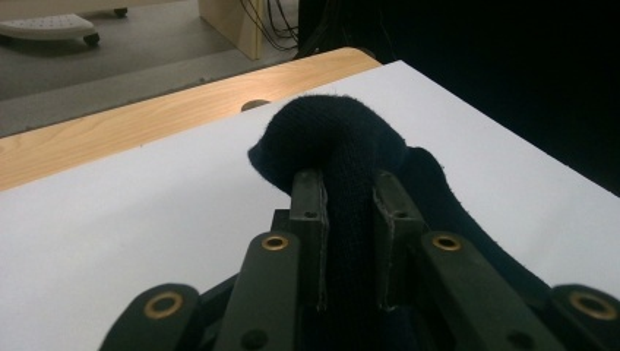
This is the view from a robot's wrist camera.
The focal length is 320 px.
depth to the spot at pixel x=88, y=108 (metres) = 1.221
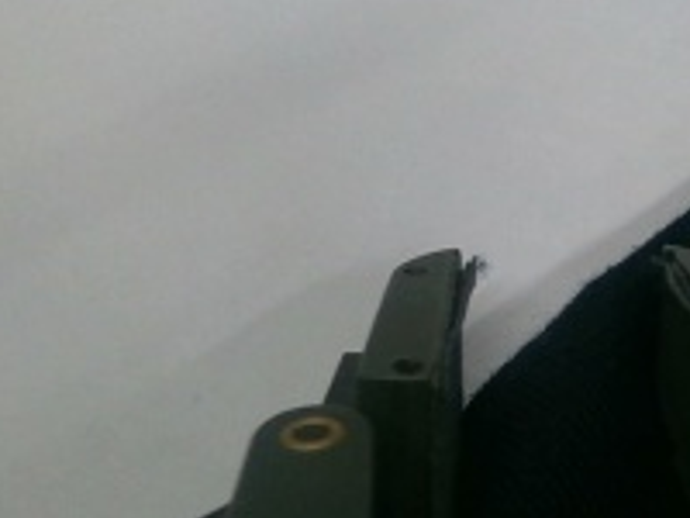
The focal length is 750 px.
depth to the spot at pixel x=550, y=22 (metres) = 0.141
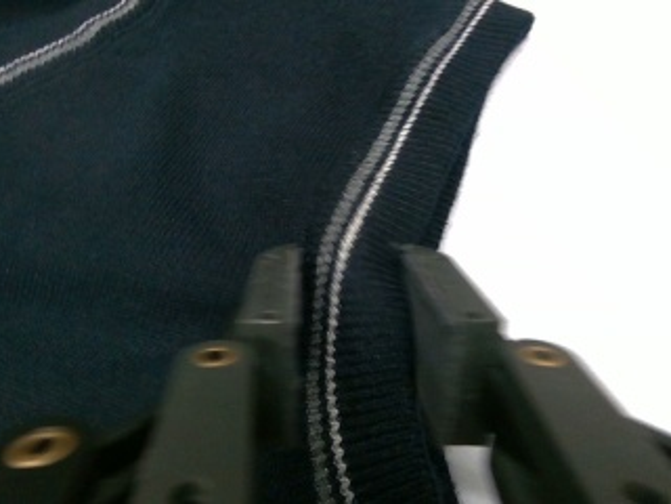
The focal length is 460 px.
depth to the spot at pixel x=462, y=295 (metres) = 0.076
